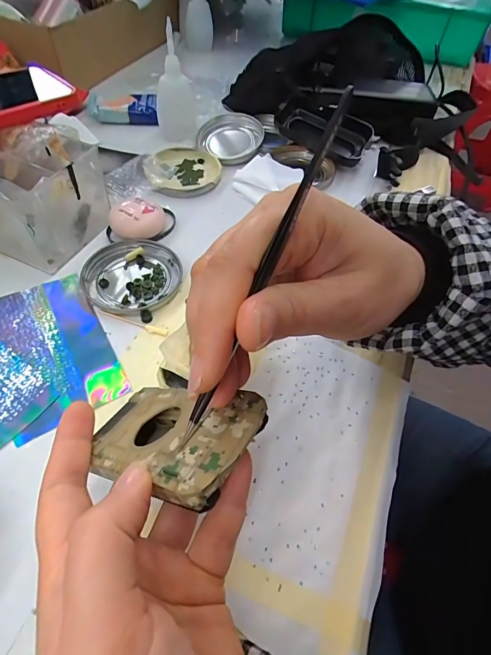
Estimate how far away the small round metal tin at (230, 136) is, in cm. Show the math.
Endpoints: (196, 139), (263, 139)
True size ≈ 7.9 cm
Size in the image = 263 - 196 = 67 px
Focal length ≈ 360 px
Distance = focal length × true size / size in the image = 360 × 7.9 / 67 = 42.4 cm
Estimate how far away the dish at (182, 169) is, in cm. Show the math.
Endpoints: (144, 170), (222, 170)
True size ≈ 8.5 cm
Size in the image = 222 - 144 = 78 px
Distance = focal length × true size / size in the image = 360 × 8.5 / 78 = 39.2 cm
